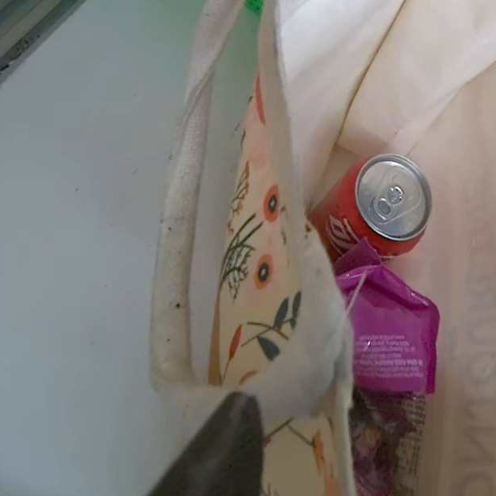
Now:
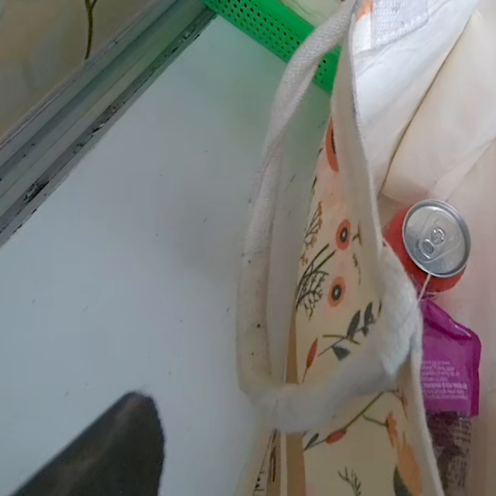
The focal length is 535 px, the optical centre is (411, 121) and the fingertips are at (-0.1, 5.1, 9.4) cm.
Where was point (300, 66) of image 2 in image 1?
out of view
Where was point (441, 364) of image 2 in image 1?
[394, 339]
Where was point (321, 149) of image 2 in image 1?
[251, 97]
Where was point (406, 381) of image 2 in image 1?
[332, 401]
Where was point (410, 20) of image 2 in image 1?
out of view
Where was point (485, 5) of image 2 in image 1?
out of view
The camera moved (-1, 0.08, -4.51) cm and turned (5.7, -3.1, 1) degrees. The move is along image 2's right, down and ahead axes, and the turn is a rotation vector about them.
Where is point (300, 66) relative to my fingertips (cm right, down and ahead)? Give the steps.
Same point in image 1: out of view, so can't triangulate
Depth ≈ 26.5 cm
Right of the camera ≈ -5.5 cm
Down from the camera ≈ -2.5 cm
From the fingertips = (right, down, depth) - fingertips = (-5.5, -2.5, 26.5) - (-0.1, 5.1, 9.4) = (-5.4, -7.6, 17.1) cm
Between the fingers? no
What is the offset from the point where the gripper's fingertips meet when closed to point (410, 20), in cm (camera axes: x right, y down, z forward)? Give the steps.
Same point in image 1: out of view, so can't triangulate
Depth ≈ 27.5 cm
Right of the camera ≈ -0.1 cm
Down from the camera ≈ -4.8 cm
From the fingertips = (right, down, depth) - fingertips = (-0.1, -4.8, 27.5) - (-0.1, 5.1, 9.4) = (0.0, -9.9, 18.1) cm
Between the fingers? no
